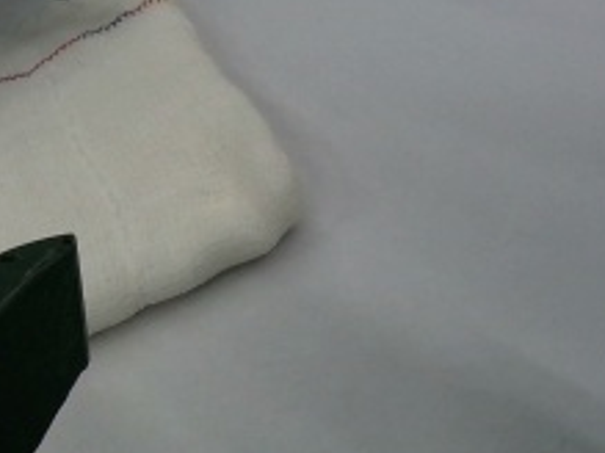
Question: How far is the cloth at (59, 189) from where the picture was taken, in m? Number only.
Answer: 0.18

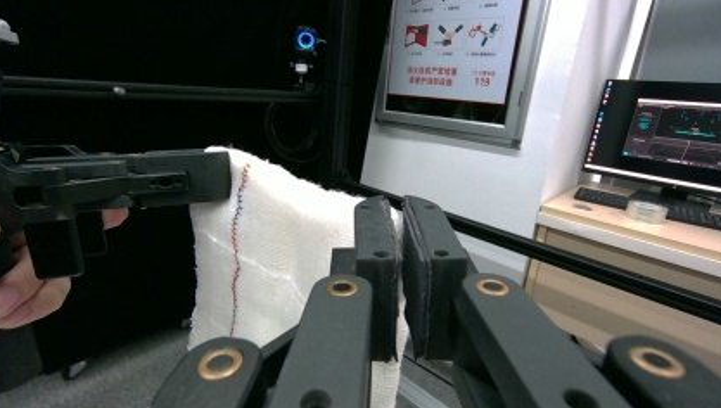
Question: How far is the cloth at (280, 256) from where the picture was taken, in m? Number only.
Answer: 0.17

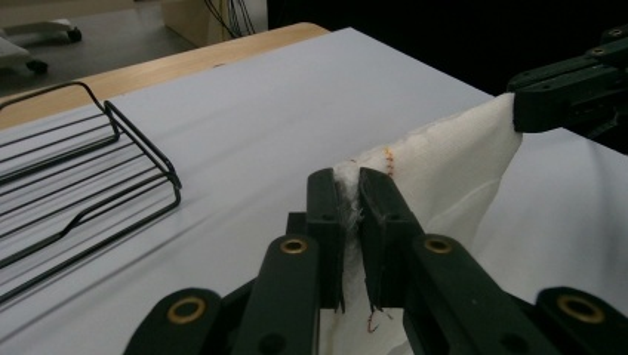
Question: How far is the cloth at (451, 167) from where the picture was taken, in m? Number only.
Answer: 0.13

